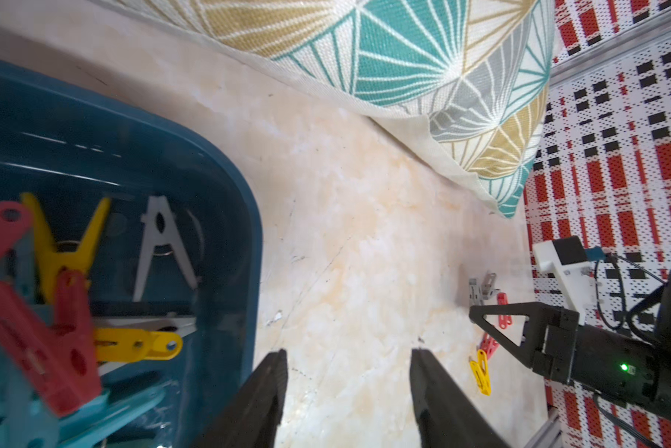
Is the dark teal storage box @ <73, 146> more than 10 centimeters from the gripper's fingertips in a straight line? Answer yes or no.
yes

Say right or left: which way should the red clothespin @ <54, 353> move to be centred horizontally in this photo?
right

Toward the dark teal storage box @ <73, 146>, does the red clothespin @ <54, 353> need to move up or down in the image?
up

